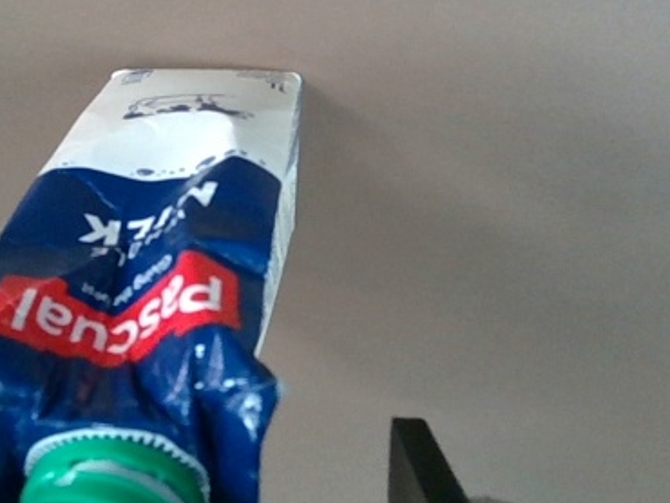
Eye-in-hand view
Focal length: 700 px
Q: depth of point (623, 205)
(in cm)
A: Roughly 30.2 centimeters.
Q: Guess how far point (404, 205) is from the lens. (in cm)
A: Looks like 29.7 centimeters.
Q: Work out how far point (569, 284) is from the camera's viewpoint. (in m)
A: It's about 0.319 meters away.
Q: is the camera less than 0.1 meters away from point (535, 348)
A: no
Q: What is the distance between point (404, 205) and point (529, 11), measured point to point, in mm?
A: The distance is about 89 millimeters.
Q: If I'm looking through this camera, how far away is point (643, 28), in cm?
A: Approximately 26.6 centimeters.
